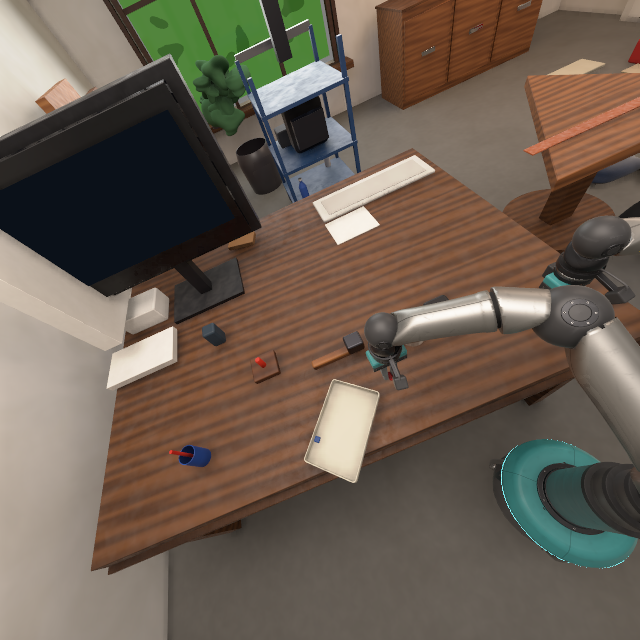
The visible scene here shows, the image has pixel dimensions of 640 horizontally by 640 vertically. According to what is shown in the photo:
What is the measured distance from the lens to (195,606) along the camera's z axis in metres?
1.30

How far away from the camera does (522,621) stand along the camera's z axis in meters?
1.01

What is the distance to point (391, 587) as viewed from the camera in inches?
45.39

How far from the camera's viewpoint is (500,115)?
109.04 inches

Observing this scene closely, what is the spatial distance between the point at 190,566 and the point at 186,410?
1.03 metres

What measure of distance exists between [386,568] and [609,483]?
3.251ft

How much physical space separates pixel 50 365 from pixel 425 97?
4.50m

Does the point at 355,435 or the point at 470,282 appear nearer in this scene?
the point at 355,435

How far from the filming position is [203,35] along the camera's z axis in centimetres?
296.1

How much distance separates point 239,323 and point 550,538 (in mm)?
1311

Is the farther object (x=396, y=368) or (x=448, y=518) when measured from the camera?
(x=448, y=518)

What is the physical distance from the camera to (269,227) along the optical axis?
1.49 m

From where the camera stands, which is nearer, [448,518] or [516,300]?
[516,300]

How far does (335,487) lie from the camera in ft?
4.61

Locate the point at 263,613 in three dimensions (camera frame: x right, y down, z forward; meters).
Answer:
(-0.258, 1.340, 1.218)

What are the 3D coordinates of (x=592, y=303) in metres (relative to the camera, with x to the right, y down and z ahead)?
(0.351, -0.021, 0.344)

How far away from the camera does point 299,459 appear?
809 mm

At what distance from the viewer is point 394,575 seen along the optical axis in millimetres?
1170

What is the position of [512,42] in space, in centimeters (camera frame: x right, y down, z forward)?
(229.8, -331.2, 318.4)

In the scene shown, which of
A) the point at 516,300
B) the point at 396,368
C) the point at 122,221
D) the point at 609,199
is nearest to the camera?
the point at 516,300

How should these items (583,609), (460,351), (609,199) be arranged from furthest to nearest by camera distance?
(609,199)
(583,609)
(460,351)

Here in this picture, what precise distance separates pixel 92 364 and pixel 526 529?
2.10 metres

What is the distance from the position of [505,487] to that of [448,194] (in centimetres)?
122.6
